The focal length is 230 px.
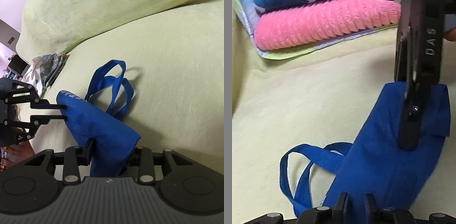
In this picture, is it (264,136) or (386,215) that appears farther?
(264,136)

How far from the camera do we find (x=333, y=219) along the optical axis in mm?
99

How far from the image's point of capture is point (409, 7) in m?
0.233

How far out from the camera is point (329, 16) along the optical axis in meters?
0.550

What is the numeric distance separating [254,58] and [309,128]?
0.445 meters

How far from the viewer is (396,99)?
220mm

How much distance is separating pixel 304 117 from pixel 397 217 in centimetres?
34.6

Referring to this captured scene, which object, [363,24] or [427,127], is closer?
[427,127]

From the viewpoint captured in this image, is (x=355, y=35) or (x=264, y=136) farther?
(x=355, y=35)

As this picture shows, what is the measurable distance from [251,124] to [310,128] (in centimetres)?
19.0

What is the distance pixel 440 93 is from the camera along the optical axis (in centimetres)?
22.4

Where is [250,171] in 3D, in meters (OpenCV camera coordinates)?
(-0.178, 0.105, 0.391)

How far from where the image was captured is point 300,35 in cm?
60.8

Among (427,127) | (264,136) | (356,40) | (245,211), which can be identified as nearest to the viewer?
(427,127)

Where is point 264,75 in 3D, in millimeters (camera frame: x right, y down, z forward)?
(-251, -121, 681)

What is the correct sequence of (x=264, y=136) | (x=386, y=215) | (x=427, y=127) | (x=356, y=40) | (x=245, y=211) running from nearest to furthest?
(x=386, y=215), (x=427, y=127), (x=245, y=211), (x=264, y=136), (x=356, y=40)

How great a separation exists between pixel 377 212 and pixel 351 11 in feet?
1.706

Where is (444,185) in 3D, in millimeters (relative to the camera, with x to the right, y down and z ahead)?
(111, 79, 222)

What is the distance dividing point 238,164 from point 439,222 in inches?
17.02

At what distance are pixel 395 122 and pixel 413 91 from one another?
0.035 metres

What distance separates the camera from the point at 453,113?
0.279m

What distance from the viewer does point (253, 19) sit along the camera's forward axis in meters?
0.656

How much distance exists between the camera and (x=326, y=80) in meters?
0.469
